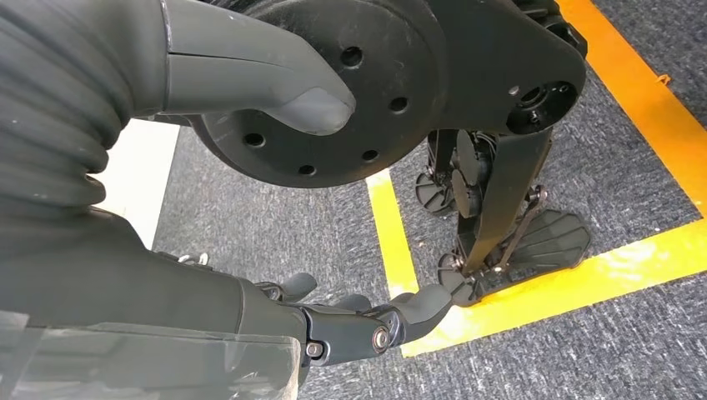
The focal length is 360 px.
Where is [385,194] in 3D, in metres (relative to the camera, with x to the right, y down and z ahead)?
(0.076, -0.023, 0.827)

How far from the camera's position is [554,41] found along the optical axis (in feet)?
0.706

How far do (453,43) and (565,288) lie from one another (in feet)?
1.589

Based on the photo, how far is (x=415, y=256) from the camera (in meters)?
0.718

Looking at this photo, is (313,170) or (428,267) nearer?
(313,170)

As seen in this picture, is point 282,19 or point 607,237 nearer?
point 282,19

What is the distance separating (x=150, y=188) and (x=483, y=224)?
149.3cm

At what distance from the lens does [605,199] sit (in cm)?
55.5

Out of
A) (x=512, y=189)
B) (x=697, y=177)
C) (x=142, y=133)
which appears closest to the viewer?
(x=512, y=189)

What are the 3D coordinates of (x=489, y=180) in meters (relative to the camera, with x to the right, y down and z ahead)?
(0.132, -0.023, 0.345)

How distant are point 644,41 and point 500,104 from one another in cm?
58.8

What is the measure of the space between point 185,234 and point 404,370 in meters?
0.998

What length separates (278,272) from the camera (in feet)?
3.080

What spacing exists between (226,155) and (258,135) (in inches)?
0.79

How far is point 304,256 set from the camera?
90.4 centimetres

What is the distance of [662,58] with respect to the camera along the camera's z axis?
590 millimetres

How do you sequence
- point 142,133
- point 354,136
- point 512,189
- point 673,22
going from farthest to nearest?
point 142,133
point 673,22
point 512,189
point 354,136

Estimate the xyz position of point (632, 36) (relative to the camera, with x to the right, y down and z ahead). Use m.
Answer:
(0.499, -0.300, 0.634)

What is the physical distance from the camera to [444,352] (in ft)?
2.013

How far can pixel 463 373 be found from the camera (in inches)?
22.90

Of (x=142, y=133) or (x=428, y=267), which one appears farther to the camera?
(x=142, y=133)

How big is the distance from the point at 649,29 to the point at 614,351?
0.547 metres

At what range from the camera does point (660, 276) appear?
18.93 inches
